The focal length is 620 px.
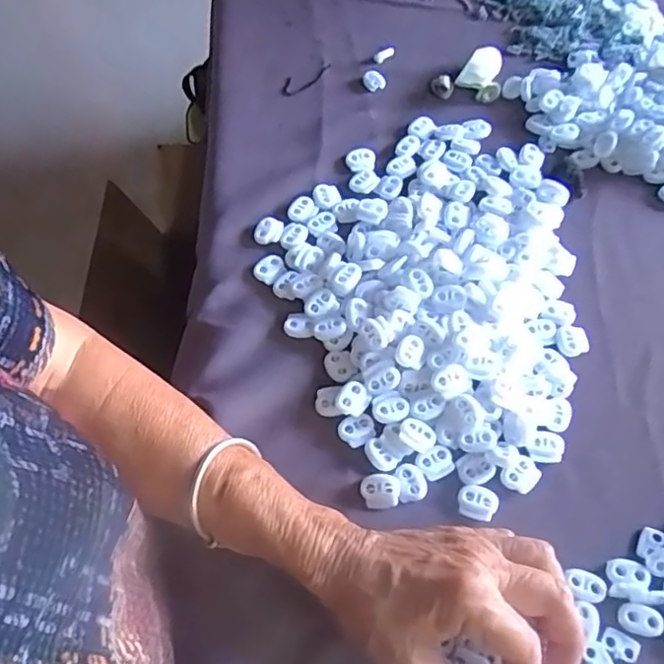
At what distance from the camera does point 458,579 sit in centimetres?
27.5

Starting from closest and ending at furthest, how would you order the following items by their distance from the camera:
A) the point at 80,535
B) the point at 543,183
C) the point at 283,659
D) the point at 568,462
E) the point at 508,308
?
the point at 80,535 → the point at 283,659 → the point at 568,462 → the point at 508,308 → the point at 543,183

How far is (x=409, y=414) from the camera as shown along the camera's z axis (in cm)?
37.2

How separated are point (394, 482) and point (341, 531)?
5.7cm

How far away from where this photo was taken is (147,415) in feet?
1.064

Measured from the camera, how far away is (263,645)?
30.8 centimetres

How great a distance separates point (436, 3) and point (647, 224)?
0.296 m

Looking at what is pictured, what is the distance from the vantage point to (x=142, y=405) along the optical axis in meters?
0.326

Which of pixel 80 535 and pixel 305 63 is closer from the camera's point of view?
pixel 80 535

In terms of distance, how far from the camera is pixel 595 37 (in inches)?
21.74

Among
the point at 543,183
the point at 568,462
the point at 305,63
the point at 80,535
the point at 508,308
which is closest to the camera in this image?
the point at 80,535

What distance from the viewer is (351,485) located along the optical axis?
1.173ft

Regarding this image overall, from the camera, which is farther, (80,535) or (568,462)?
(568,462)

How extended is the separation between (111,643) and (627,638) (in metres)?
0.258

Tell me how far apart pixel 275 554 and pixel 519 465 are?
15.4 centimetres

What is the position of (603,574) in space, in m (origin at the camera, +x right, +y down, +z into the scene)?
(0.147, 0.134, 0.329)

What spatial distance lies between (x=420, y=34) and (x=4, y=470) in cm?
51.7

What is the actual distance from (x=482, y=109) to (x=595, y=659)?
0.405m

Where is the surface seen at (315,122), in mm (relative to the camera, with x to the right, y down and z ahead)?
(-14, -167, 520)

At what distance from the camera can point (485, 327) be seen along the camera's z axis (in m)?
0.392

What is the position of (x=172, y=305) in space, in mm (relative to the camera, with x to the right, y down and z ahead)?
(-199, -28, 768)

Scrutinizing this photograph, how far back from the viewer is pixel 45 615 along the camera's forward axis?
218 millimetres

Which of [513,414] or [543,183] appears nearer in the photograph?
[513,414]
